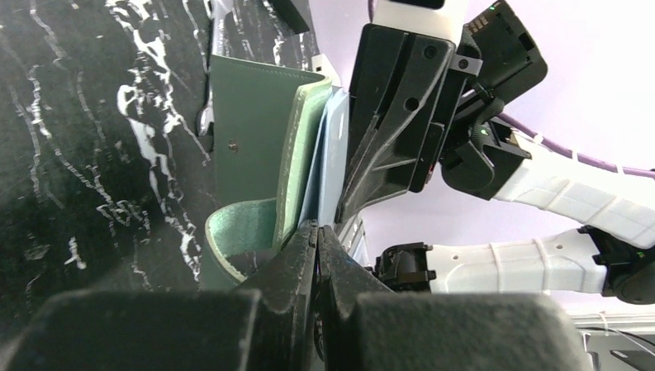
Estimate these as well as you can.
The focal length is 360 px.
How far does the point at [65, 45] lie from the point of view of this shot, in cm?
18.2 cm
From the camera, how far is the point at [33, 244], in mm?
152 mm
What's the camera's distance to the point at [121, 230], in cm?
19.7 cm
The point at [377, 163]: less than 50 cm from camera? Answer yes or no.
yes
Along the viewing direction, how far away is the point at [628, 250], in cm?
38.5 cm
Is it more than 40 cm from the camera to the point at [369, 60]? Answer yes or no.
no
